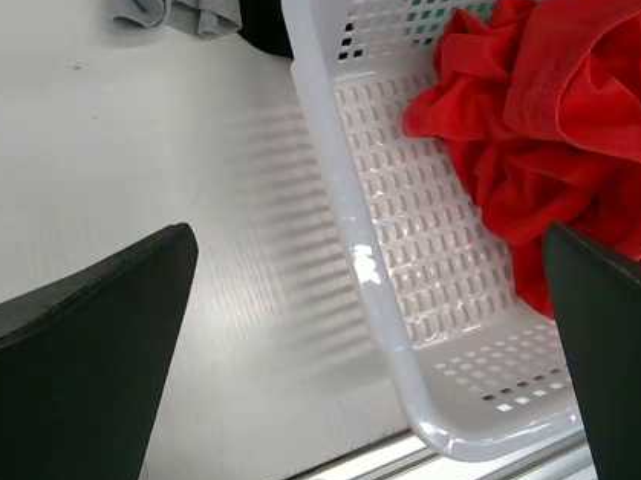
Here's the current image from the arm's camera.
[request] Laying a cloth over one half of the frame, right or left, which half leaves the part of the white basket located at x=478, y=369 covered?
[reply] right
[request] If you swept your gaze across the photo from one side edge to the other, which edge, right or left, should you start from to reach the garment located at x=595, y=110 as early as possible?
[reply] right
